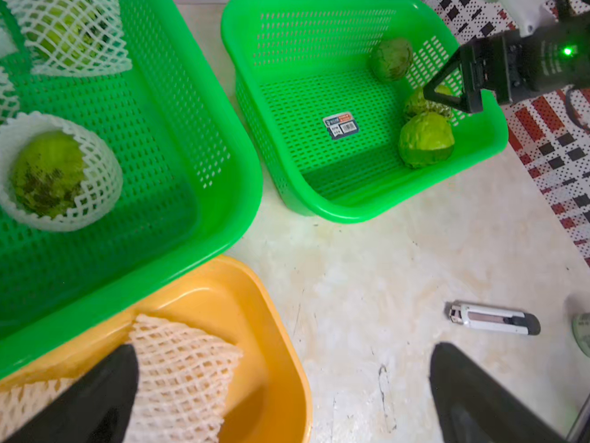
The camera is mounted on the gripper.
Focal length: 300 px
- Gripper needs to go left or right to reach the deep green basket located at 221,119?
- left
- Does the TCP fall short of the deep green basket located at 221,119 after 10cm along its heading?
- yes
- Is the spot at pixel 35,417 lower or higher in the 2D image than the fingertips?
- lower
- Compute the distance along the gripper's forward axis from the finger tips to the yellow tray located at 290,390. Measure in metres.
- about 0.093m
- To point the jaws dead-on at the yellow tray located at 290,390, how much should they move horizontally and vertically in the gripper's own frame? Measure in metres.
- 0.006m to the right, 0.166m down
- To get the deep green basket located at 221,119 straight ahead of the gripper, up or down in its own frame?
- up
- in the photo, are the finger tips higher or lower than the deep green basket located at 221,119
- lower
